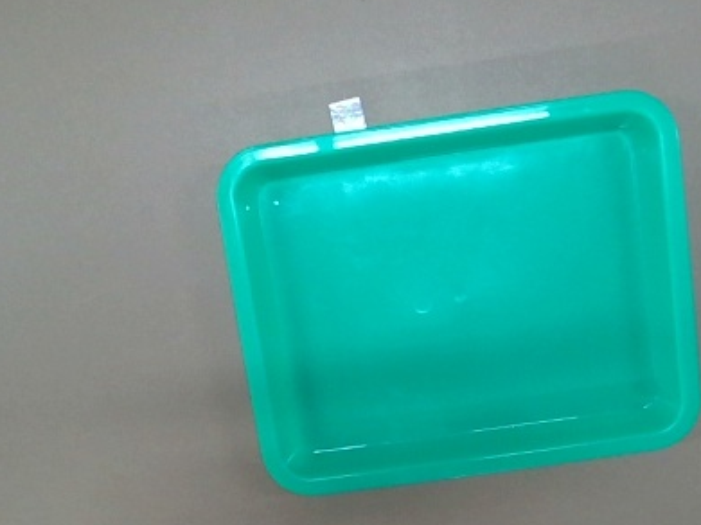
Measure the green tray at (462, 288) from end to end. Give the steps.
Physical size ≈ 33.2 cm
Edges: (239, 326), (689, 263)
Size in the image = sqrt((689 - 239)^2 + (326 - 263)^2) = 454 px
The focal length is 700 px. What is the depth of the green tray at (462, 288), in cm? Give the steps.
Distance = focal length * physical size / size in the image = 700 * 33.2 / 454 = 51.2 cm
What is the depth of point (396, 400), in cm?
55.1
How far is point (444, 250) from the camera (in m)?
0.530
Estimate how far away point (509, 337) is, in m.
0.540
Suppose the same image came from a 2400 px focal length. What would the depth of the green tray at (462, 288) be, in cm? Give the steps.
Distance = focal length * physical size / size in the image = 2400 * 33.2 / 454 = 175.5 cm
